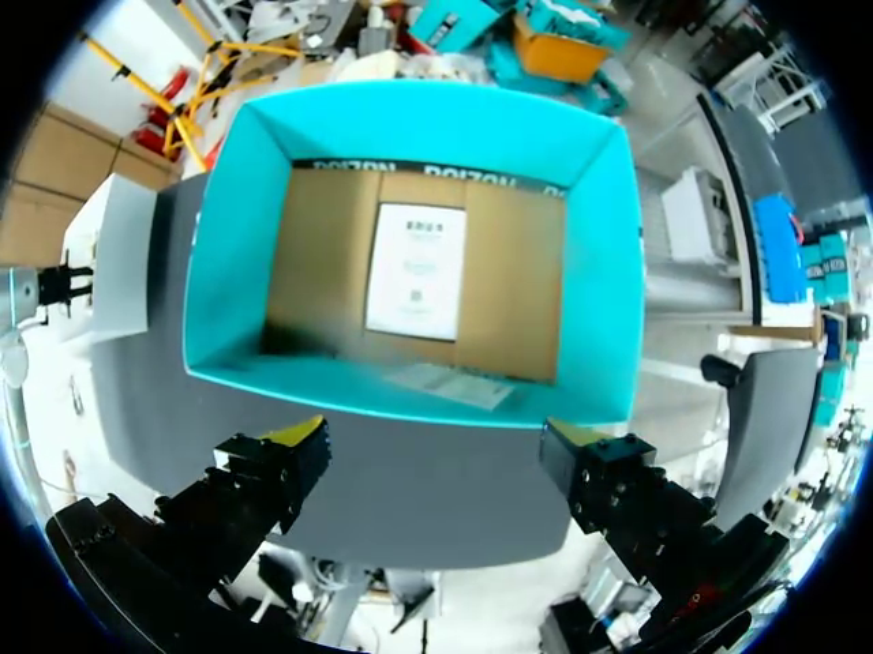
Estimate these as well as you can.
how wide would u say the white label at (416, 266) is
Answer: 4.3 inches
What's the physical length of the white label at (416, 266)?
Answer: 6.3 inches
